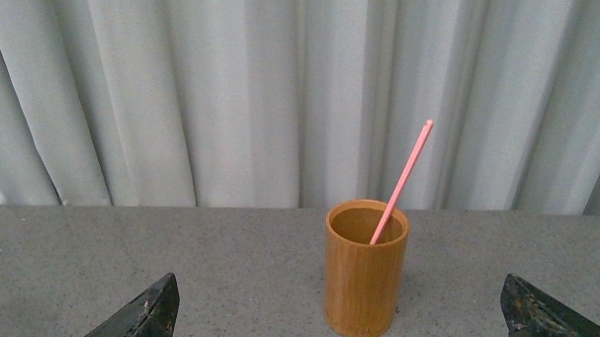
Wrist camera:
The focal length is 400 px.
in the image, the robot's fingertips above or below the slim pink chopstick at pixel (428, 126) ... Below.
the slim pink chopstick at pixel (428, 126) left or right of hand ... Right.
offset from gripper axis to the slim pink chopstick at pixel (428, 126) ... Right 12 centimetres, down 7 centimetres.
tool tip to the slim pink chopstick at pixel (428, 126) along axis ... 30 centimetres.
